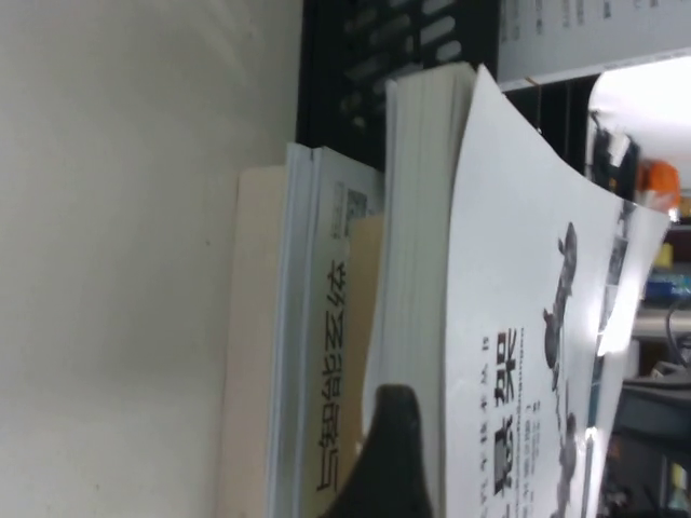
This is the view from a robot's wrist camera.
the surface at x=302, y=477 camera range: 26.3 cm
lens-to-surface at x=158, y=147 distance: 25.4 cm
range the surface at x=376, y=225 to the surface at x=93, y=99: 12.4 cm
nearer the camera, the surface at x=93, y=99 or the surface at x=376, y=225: the surface at x=93, y=99
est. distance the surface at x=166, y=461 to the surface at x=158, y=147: 12.3 cm
